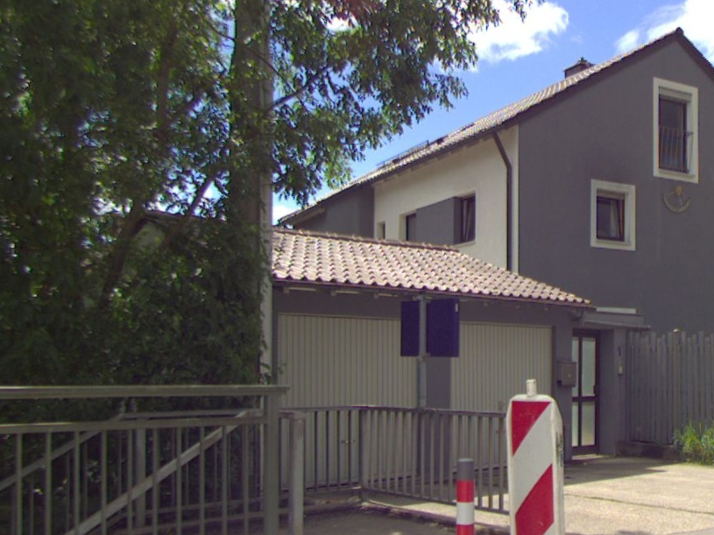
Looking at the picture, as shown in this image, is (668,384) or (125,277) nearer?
(125,277)

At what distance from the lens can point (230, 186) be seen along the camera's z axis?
8.95 m

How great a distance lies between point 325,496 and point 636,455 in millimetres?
6078

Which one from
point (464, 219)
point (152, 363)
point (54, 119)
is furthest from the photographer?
point (464, 219)

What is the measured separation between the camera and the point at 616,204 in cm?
1879

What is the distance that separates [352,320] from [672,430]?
5.98m

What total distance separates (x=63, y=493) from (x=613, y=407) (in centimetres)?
953

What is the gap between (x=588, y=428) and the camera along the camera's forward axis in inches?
558

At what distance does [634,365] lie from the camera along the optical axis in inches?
567

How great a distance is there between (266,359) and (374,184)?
13330 mm

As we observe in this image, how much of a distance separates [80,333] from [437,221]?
13533mm

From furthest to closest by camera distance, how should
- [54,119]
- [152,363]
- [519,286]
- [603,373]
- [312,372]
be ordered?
[603,373] > [519,286] > [312,372] > [152,363] > [54,119]

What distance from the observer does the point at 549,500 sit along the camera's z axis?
29.9 ft

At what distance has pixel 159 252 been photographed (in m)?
8.06

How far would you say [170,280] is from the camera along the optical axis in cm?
773

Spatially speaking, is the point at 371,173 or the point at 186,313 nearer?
the point at 186,313

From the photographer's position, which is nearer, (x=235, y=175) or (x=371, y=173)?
(x=235, y=175)

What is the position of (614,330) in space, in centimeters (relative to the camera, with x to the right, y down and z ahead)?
(441, 101, 1442)

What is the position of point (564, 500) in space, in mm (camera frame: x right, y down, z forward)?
(2258, 2438, 9116)

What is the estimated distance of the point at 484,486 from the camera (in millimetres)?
7059

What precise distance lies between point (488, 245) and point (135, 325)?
1153 centimetres

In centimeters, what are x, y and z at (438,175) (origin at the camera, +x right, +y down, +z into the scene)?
(192, -203, 2033)

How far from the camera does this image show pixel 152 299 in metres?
7.67
